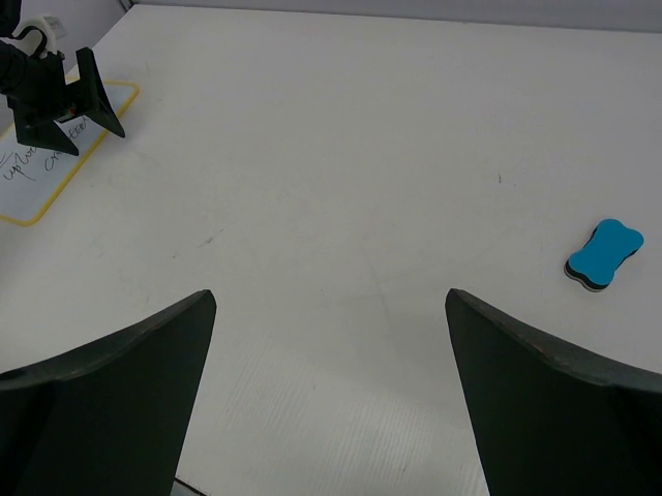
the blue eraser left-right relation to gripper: right
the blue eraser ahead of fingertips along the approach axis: 6.6 in
